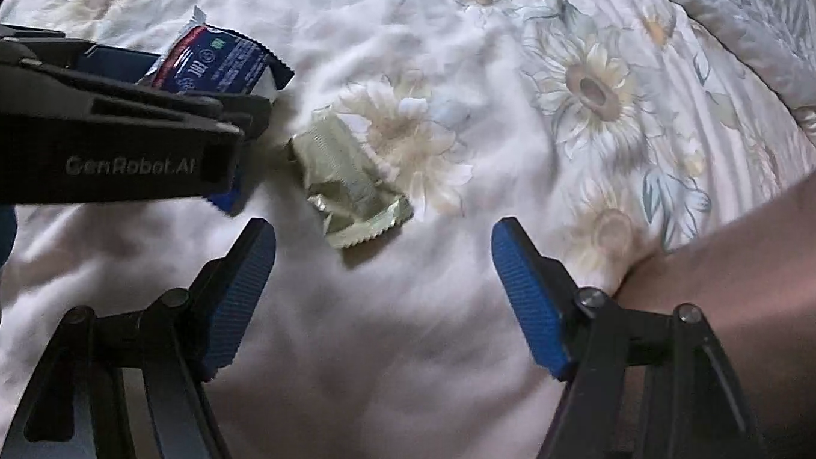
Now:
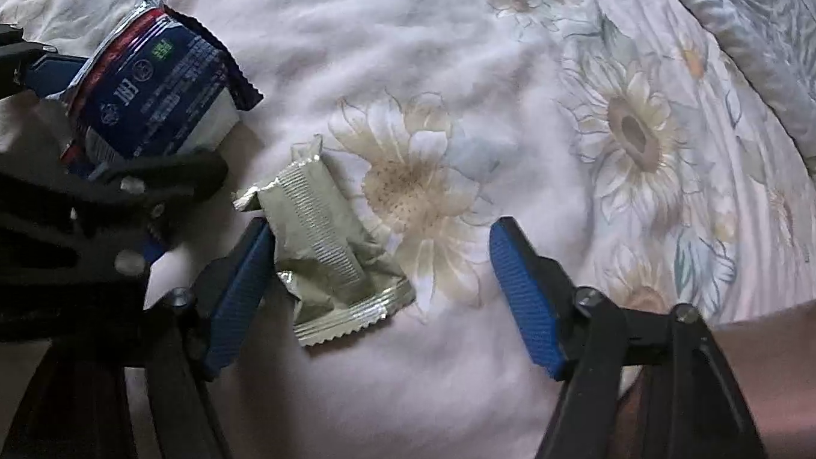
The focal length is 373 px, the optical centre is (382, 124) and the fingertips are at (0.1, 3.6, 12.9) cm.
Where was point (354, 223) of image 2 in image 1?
[362, 155]
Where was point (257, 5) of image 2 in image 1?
[273, 19]
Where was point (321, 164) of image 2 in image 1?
[336, 120]
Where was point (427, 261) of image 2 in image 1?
[419, 186]
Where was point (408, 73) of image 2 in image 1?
[394, 56]
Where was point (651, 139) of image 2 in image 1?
[610, 95]
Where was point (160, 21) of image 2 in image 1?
[210, 30]
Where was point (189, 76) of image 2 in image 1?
[241, 58]
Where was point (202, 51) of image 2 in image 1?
[246, 44]
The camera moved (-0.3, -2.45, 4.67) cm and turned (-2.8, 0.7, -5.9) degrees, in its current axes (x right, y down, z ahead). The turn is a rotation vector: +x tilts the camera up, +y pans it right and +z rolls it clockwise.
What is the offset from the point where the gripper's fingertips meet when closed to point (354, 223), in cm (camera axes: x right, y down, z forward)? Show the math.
In image 1: (362, 155)
Lens distortion: small
Corrected for the turn = (362, 155) rotated by (2.8, -0.7, 5.9) degrees = (355, 134)
Shift in y = 134 - 223 = -89 px
Pixels from centre = 134 - 124 = 10 px
Depth = (focal length * move down - pixels from centre * move ahead) / shift = (373 * (-2.45) - 10 * 4.67) / (-89) = (-913.85 - 46.7) / (-89) = -960.55 / (-89) = 10.8 cm
Right of the camera = (x - centre x) * depth / focal length = (354 - 382) * 10.8 / 373 = -0.8 cm
Down from the camera = (y - centre y) * depth / focal length = (223 - 124) * 10.8 / 373 = 2.9 cm
Offset = (right, down, depth) - fingertips = (-0.8, 2.9, 10.8) - (0.1, 3.6, 12.9) = (-0.9, -0.7, -2.1) cm
Is that point where the fingertips would close? maybe
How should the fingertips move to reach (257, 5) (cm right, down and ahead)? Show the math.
In image 1: (273, 19)
Lens distortion: small
Corrected for the turn = (273, 19) rotated by (2.8, -0.7, 5.9) degrees = (279, -13)
Shift in x = 279 - 257 = 22 px
Pixels from centre = 279 - 382 = -103 px
Depth = (focal length * move right - pixels from centre * move ahead) / shift = (373 * (-0.3) - (-103) * 4.67) / 22 = (-111.9 - (-481.01)) / 22 = 369.11 / 22 = 16.8 cm
Right of the camera ≈ -6.1 cm
Down from the camera ≈ -5.8 cm
Offset = (right, down, depth) - fingertips = (-6.1, -5.8, 16.8) - (0.1, 3.6, 12.9) = (-6.2, -9.4, 3.9) cm
Is that point where the fingertips would close? no
